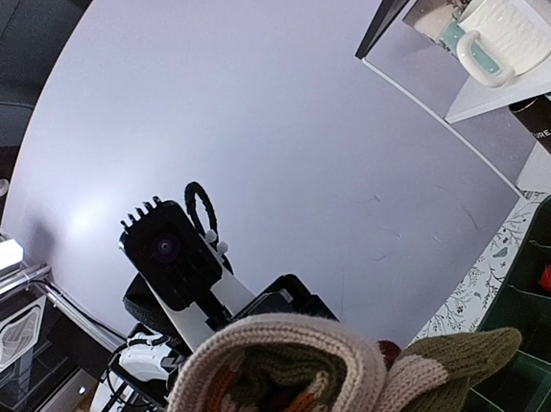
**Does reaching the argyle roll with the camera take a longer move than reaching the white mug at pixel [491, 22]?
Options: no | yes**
no

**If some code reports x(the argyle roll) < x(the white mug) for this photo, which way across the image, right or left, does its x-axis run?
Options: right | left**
right

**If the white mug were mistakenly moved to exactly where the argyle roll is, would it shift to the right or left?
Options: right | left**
left

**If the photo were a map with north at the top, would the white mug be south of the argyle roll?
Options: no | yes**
no

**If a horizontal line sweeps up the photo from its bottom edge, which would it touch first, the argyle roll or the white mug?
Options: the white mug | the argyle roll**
the argyle roll

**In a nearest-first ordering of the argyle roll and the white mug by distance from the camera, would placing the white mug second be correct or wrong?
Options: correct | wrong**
correct

